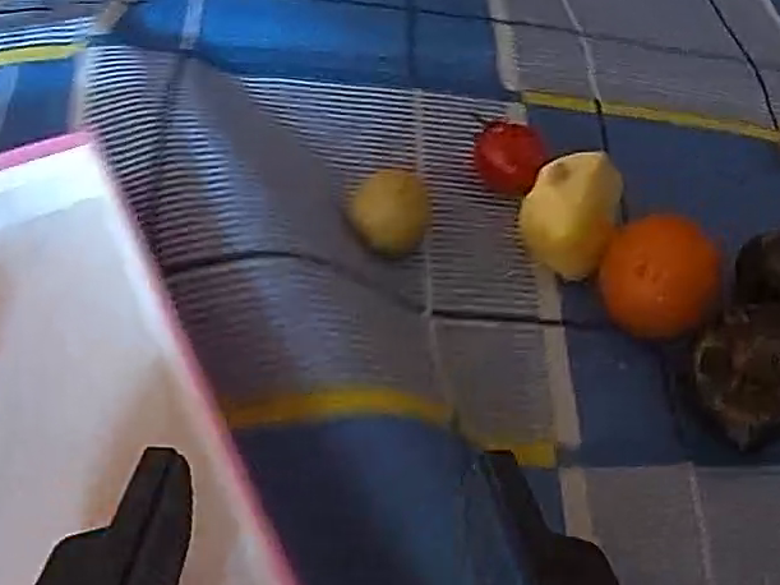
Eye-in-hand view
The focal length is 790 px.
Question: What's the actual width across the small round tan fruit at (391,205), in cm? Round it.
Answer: 3

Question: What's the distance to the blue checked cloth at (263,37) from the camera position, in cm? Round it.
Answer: 32

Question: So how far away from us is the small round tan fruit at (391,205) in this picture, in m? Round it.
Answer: 0.24

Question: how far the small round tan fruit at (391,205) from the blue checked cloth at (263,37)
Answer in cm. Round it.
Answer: 11

